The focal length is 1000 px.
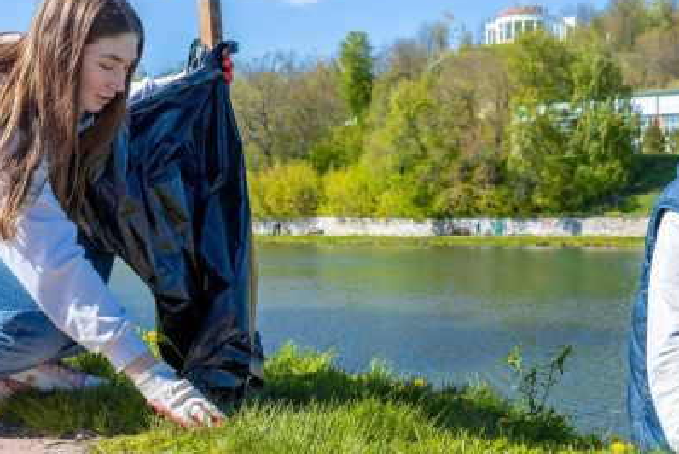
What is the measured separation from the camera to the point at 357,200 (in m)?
55.0

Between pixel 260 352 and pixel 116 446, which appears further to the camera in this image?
pixel 260 352

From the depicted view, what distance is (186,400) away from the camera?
115 inches

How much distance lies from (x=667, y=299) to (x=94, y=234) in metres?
1.85

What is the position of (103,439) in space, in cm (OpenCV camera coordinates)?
(-71, 64, 312)

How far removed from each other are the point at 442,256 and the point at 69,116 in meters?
32.9

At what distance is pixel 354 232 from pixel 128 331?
169ft

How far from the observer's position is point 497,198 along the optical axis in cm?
5093

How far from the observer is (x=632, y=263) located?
1180 inches

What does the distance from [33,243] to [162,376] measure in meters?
0.52

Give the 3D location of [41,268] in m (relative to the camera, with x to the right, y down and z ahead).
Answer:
(-0.82, 0.12, 2.89)

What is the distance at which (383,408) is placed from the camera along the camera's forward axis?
337 cm

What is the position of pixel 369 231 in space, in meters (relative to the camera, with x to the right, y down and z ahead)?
(1.61, 0.23, 53.64)

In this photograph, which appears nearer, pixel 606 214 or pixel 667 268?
pixel 667 268

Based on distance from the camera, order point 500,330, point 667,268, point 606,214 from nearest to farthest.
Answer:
1. point 667,268
2. point 500,330
3. point 606,214

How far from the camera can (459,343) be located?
39.6 feet

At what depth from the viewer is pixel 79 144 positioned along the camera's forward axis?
3184mm

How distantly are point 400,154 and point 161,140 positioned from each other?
159ft

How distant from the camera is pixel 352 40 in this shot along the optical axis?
69.2 metres

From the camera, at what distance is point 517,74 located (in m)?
54.4

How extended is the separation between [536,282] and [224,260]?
1973 centimetres

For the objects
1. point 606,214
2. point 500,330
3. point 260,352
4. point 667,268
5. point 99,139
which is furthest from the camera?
point 606,214
